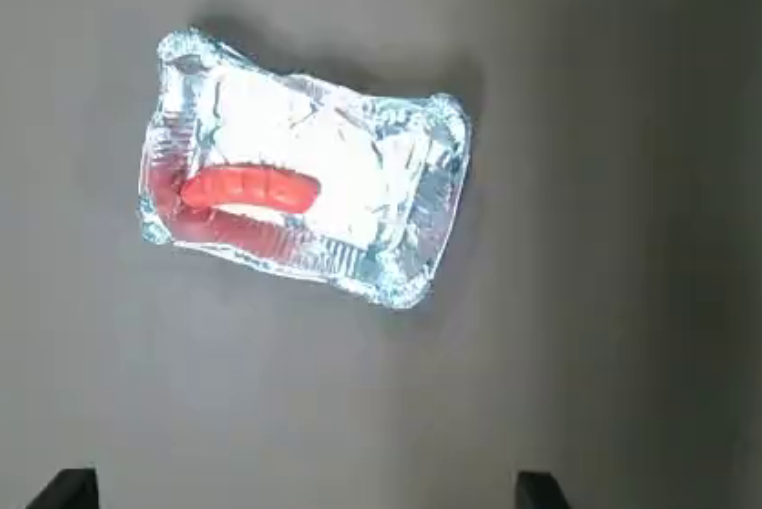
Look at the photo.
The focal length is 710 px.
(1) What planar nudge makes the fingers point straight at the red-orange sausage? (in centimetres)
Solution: Move the gripper 7.9 cm left and 4.6 cm up.
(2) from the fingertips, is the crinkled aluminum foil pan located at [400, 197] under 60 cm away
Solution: yes
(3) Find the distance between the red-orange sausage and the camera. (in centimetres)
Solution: It's roughly 53.1 cm from the lens.
